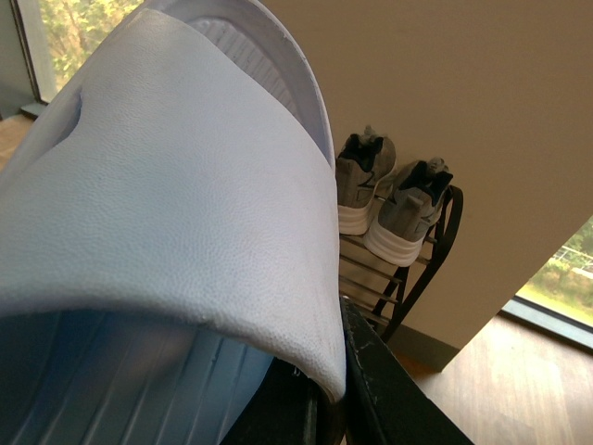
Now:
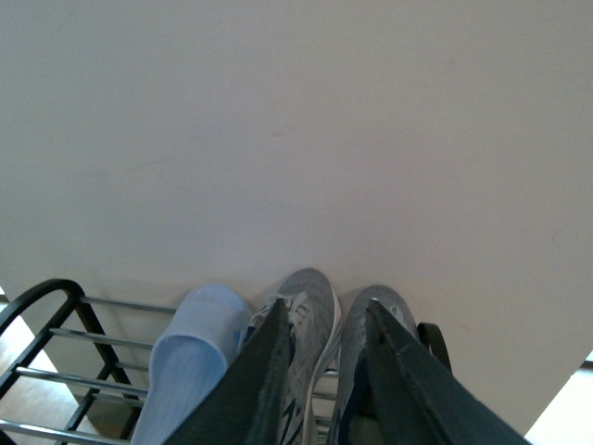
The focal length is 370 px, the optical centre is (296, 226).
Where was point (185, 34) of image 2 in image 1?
out of view
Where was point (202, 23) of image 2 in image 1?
out of view
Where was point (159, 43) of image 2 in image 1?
out of view
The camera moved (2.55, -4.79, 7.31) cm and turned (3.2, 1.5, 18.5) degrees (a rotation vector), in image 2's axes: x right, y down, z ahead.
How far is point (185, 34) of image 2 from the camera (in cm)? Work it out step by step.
Same point in image 1: out of view, so can't triangulate
Estimated depth ≈ 32.9 cm
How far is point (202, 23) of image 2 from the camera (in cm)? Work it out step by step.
Same point in image 1: out of view, so can't triangulate
Estimated depth ≈ 32.2 cm
